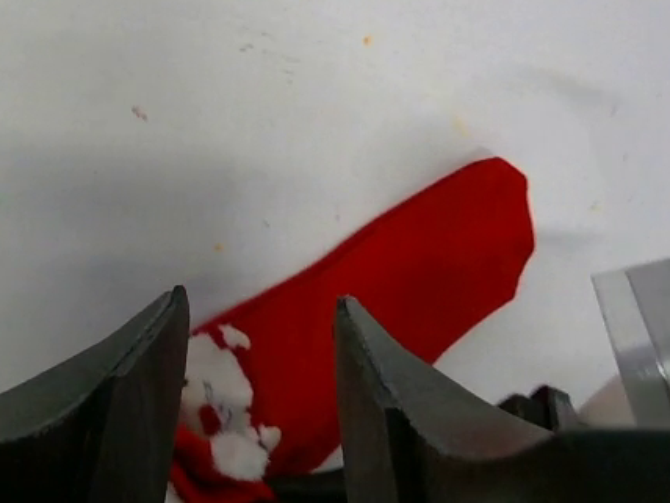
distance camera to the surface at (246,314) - 0.23 m
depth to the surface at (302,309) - 0.25 m
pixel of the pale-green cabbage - Not in the image
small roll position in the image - Not in frame
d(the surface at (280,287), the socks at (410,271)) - 0.07 m
